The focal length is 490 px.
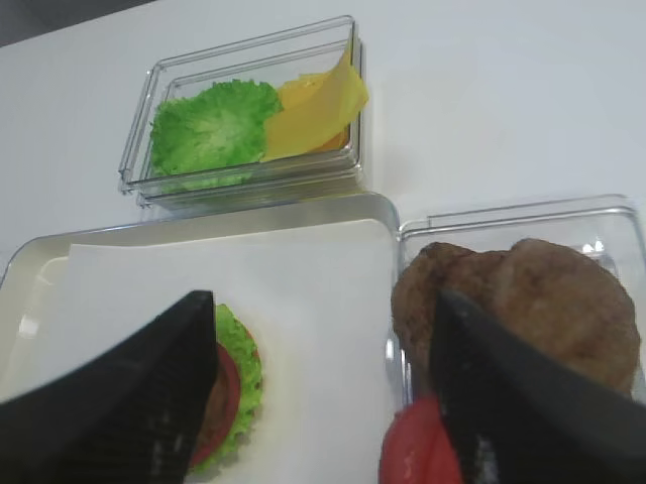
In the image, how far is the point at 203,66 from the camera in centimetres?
45.2

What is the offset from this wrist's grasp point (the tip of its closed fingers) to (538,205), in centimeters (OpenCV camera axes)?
(12.7, -3.8, 17.2)

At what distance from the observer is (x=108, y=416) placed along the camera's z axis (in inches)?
2.57

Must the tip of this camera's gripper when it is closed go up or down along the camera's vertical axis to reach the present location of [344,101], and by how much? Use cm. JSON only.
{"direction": "up", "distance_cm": 11.4}

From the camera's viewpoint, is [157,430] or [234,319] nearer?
[157,430]

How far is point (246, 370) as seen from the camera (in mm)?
331

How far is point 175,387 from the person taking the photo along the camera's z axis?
93mm

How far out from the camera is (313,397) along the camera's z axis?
32.9 centimetres

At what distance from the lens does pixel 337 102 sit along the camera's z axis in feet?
1.169

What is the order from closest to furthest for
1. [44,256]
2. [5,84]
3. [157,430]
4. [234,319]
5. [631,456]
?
[631,456]
[157,430]
[234,319]
[44,256]
[5,84]

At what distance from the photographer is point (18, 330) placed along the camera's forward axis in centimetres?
44.3

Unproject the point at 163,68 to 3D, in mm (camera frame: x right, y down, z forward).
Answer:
(-148, -145, 451)

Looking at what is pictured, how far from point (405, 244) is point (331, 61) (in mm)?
209

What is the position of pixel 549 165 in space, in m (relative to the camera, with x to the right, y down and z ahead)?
(0.159, -0.043, 0.352)

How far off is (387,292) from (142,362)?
10.82 inches

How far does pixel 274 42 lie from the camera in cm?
43.6

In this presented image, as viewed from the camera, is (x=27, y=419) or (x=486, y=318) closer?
(x=27, y=419)

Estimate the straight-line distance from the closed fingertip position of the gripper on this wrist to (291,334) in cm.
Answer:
24.0

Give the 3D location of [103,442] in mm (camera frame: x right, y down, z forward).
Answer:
(-29, 28, 64)

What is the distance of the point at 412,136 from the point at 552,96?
10.8 cm

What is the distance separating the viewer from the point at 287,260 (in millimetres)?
386

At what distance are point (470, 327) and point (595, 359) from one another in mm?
200

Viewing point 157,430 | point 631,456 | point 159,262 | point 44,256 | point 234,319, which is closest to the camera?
point 631,456

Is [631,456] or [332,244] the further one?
[332,244]

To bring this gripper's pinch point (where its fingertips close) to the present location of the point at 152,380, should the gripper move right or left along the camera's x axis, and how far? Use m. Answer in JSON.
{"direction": "left", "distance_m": 0.028}

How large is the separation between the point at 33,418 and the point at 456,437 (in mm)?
78

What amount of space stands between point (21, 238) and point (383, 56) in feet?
1.317
